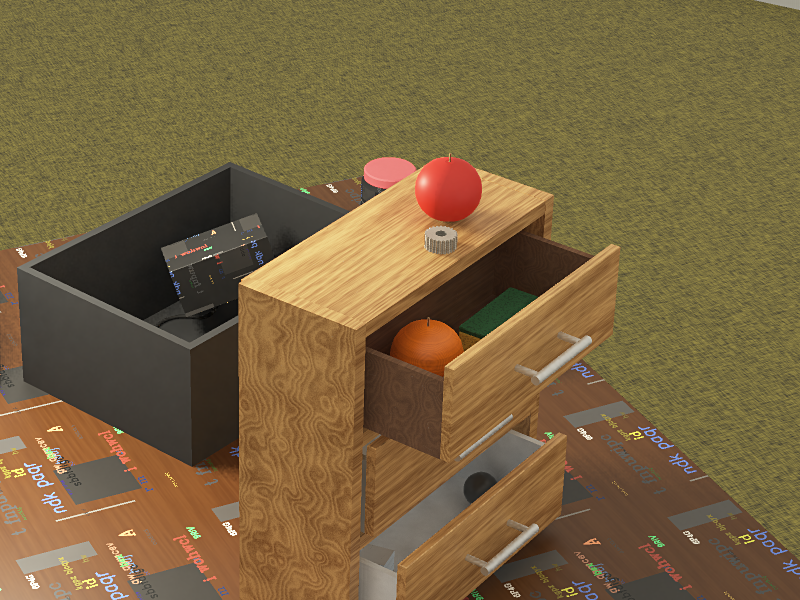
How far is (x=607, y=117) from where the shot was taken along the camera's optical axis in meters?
5.768

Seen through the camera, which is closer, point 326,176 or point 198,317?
point 198,317

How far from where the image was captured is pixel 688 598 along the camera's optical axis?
2.714 metres

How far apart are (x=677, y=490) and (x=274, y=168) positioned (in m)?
2.705

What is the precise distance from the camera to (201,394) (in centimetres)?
287.7

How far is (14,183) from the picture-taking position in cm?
537.0

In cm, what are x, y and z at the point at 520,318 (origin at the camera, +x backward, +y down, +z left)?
(-246.0, 1.9, -12.6)

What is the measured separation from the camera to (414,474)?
257.1 cm

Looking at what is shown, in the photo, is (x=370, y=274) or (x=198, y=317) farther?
(x=198, y=317)

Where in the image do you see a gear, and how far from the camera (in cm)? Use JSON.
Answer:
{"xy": [440, 240], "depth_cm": 252.7}

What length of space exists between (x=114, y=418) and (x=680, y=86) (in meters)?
3.221

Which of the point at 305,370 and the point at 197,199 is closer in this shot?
the point at 305,370

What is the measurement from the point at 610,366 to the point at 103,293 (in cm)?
183.9

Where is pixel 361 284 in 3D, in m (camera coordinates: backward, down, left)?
(-2.473, -0.016, 0.040)

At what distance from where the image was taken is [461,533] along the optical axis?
2611 millimetres

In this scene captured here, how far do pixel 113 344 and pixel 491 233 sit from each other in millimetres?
583

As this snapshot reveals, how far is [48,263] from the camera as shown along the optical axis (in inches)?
118.68

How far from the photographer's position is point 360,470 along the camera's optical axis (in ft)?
8.175
